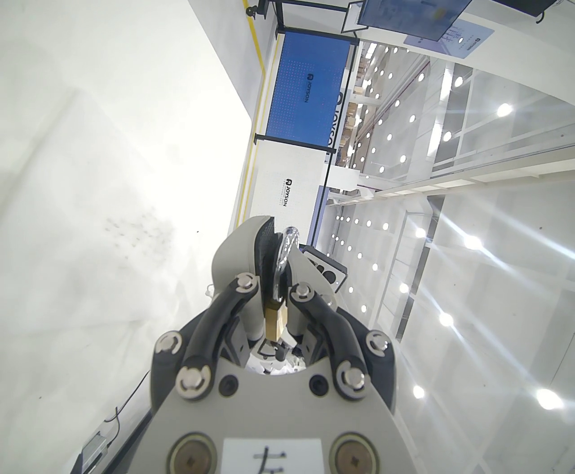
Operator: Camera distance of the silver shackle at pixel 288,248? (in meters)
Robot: 0.11 m.
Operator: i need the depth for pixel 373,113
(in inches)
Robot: Roughly 252 in from the viewpoint.
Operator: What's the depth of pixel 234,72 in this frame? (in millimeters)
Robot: Somewhere near 1870 mm.
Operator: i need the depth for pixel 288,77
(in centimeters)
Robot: Approximately 285 cm.
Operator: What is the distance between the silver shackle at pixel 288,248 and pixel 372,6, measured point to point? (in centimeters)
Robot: About 266 cm, straight-line.
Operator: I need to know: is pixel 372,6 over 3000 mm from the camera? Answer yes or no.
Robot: no
